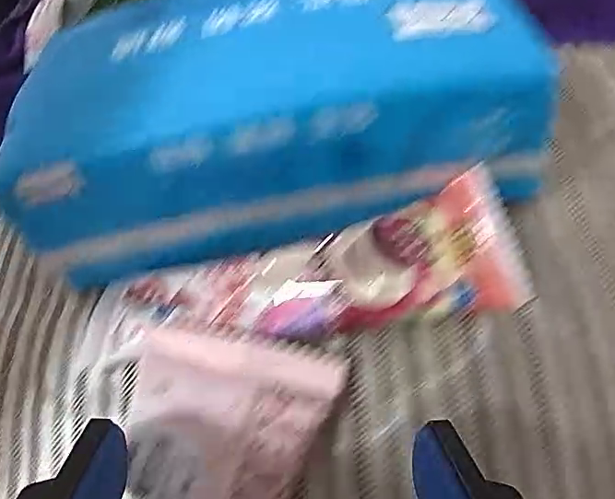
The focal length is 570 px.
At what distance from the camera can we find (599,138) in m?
0.183

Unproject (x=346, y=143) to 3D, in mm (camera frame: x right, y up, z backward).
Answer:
(10, 27, -141)

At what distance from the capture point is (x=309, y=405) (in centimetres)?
13.2

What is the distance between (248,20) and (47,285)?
0.377ft

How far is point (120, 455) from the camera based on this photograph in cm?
10.9

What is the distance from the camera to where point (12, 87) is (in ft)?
0.700

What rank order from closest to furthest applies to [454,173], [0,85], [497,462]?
[497,462] < [454,173] < [0,85]

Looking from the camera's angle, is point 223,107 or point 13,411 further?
point 13,411

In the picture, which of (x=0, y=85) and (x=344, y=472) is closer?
(x=344, y=472)

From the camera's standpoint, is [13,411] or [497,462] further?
[13,411]

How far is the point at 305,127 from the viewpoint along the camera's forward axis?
0.446 feet

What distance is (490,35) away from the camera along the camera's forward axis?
0.440 feet

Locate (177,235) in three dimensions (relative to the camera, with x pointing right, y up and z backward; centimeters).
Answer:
(-3.7, 0.4, -16.1)

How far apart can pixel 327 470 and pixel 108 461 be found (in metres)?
0.056

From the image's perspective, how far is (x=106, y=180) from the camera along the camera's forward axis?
14.1cm

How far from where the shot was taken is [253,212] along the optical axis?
15.8 cm

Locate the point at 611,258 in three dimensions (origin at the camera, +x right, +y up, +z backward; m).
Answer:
(0.091, -0.001, -0.153)

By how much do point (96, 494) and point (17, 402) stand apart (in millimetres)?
86

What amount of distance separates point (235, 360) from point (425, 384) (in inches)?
1.93

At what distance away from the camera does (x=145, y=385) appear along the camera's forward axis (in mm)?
137

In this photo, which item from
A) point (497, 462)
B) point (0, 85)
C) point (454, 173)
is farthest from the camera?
point (0, 85)

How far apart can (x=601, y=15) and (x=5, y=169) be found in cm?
23.2

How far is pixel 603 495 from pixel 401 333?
6.9cm
